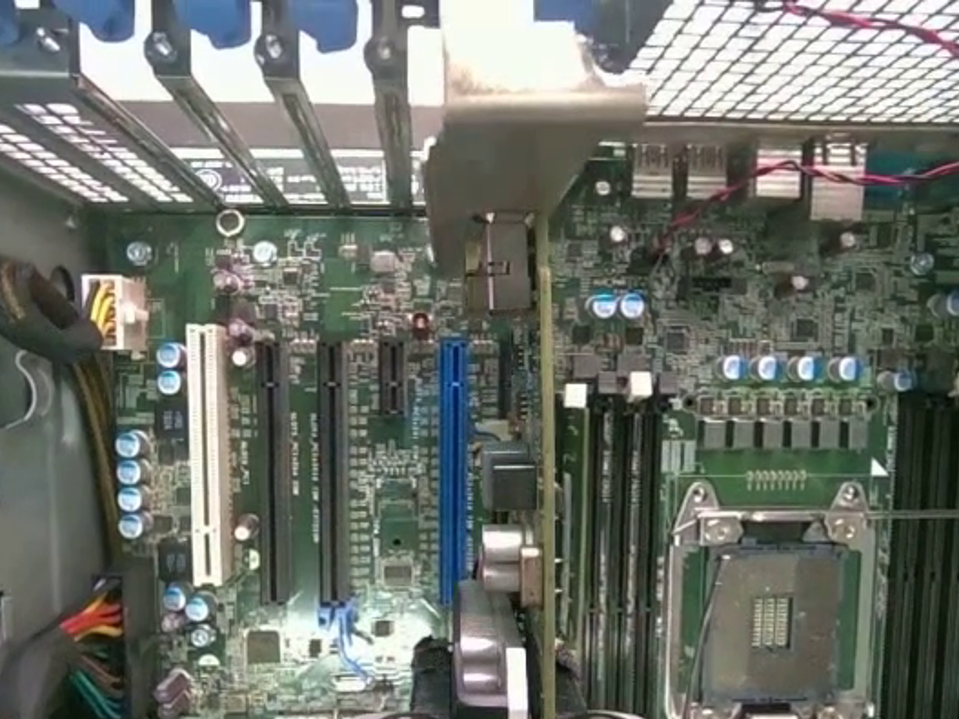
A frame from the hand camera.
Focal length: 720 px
Which half of the picture would contain the empty processor socket, right or left, after a flip that keeps the top and bottom edges where they are?
1) right
2) left
2) left
Would swinging the camera right bring the empty processor socket closer to the middle of the image?
1) yes
2) no
1) yes
